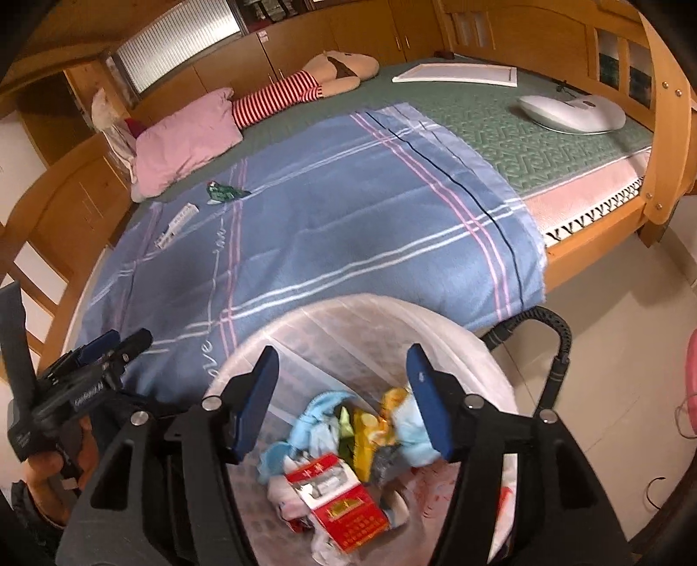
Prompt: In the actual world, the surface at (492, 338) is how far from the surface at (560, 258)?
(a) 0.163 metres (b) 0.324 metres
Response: (a) 0.163 metres

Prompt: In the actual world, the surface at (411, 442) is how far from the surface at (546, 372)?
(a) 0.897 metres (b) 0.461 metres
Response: (b) 0.461 metres

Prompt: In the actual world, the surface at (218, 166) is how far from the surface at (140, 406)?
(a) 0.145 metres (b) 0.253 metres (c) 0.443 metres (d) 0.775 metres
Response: (d) 0.775 metres

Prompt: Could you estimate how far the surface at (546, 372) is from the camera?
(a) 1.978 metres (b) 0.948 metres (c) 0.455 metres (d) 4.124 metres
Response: (c) 0.455 metres

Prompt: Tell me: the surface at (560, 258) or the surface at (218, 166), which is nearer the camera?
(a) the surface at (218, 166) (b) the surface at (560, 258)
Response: (b) the surface at (560, 258)

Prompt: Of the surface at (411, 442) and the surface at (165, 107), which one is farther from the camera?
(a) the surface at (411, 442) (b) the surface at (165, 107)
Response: (b) the surface at (165, 107)

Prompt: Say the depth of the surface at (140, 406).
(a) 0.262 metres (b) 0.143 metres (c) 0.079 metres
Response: (a) 0.262 metres

